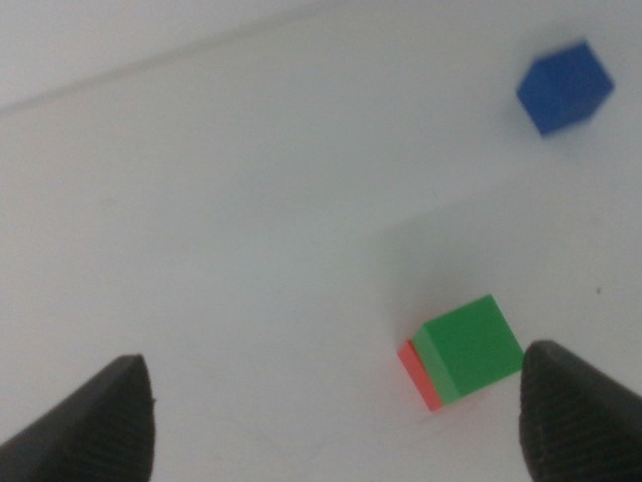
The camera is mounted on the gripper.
Side to side, the width of the green cube seen at (x=466, y=346) is about 0.061 m.
Of the blue cube seen at (x=567, y=86) and the green cube seen at (x=466, y=346), the one with the larger depth is the blue cube.
